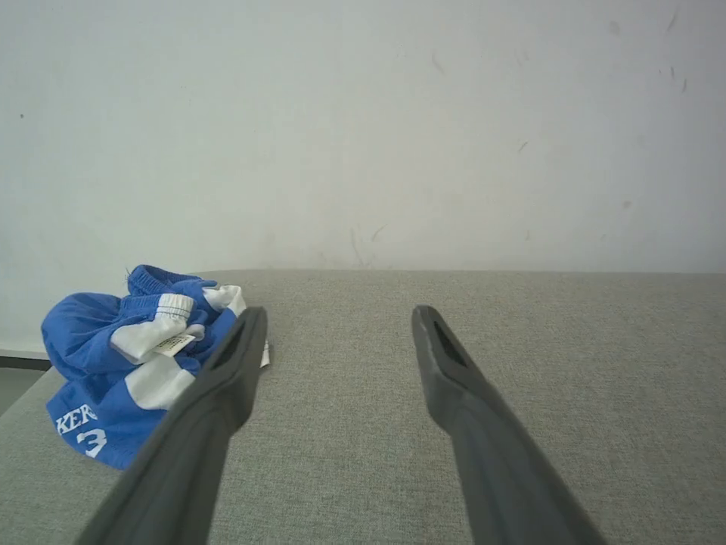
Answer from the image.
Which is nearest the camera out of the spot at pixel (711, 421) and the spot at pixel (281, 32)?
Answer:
The spot at pixel (711, 421)
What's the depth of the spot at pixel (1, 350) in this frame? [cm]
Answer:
92.2 centimeters
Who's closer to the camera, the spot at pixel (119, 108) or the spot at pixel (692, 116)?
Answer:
The spot at pixel (692, 116)
